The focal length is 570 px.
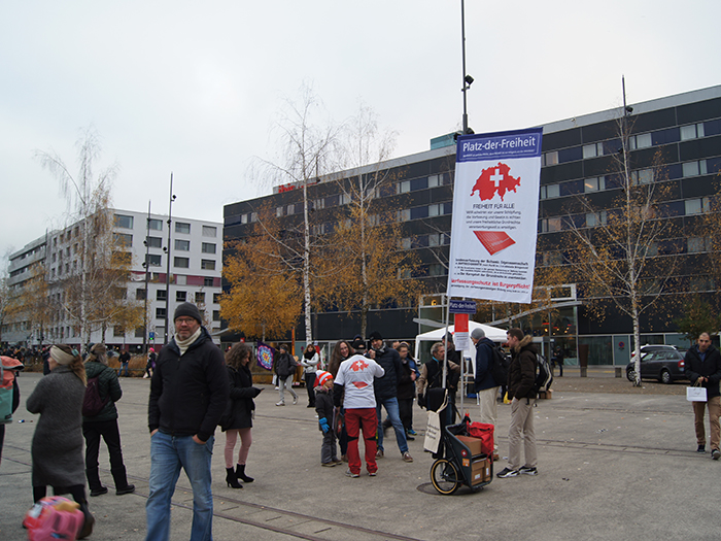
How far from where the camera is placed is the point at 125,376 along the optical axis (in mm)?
37062

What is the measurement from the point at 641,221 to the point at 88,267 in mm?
32182

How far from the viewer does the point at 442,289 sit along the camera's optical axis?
41.7m

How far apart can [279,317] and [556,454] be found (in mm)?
31681

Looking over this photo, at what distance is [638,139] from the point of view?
40500 mm

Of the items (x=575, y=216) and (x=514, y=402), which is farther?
(x=575, y=216)

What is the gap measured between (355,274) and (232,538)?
27.0 metres

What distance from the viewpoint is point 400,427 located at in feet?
29.8

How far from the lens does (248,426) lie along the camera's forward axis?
742cm

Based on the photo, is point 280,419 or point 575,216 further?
point 575,216

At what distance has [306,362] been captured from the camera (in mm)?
17984

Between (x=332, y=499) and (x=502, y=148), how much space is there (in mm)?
5731

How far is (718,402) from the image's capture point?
28.7 ft

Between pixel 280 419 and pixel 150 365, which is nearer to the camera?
pixel 280 419

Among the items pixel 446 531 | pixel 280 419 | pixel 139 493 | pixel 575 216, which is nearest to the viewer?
pixel 446 531

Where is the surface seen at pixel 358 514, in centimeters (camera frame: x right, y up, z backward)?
(-2, -255, -594)

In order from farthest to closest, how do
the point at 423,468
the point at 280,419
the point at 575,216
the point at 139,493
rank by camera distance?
1. the point at 575,216
2. the point at 280,419
3. the point at 423,468
4. the point at 139,493

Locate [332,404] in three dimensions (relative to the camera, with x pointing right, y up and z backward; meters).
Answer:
(-0.44, -2.09, -8.84)

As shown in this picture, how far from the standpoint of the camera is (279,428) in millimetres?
12750

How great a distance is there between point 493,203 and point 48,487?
745 cm

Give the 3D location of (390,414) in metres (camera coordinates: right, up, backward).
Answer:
(0.49, -2.34, -9.22)

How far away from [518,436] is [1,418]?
243 inches

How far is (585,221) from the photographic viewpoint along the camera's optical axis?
131ft
